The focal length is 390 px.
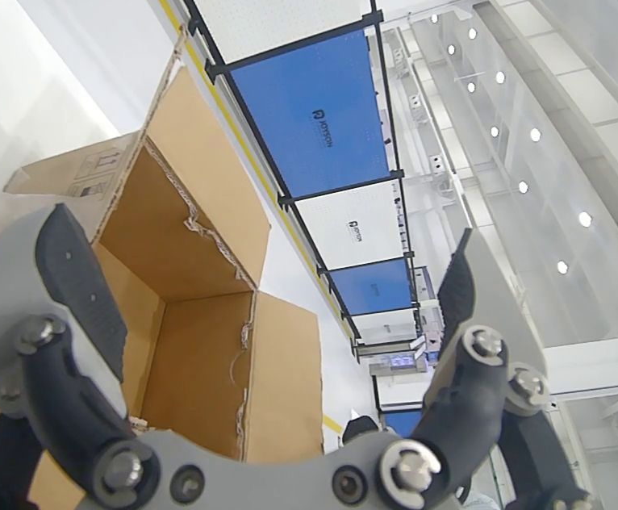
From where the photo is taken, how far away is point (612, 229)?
5069 mm

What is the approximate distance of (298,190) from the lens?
3598 mm

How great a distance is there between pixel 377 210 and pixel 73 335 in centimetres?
390.5

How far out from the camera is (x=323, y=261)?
4567 millimetres

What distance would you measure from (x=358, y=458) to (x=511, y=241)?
7.20 metres

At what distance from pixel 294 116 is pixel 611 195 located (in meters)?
4.61

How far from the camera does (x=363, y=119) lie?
2937 mm

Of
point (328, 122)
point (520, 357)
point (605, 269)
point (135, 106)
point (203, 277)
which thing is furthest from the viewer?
point (605, 269)

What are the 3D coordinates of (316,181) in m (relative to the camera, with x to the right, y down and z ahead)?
(0.075, -0.667, 3.501)

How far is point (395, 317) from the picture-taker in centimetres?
583.1

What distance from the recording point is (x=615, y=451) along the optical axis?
579.6cm

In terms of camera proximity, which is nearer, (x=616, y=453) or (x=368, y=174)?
(x=368, y=174)

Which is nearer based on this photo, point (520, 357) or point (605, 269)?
point (520, 357)

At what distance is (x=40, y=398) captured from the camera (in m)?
0.07

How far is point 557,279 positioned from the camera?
6217 mm

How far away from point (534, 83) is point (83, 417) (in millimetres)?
7161

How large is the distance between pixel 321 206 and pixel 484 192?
4139mm

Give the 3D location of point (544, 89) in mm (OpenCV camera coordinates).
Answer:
(3473, -2435, 5677)

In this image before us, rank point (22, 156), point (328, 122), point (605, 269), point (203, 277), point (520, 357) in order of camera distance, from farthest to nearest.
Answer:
point (605, 269)
point (328, 122)
point (203, 277)
point (22, 156)
point (520, 357)

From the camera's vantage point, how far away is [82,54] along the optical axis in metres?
1.30

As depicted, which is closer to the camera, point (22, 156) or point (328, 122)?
point (22, 156)

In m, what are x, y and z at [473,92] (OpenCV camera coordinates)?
(2.916, -2.885, 6.826)

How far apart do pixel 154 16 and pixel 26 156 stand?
76.36 inches
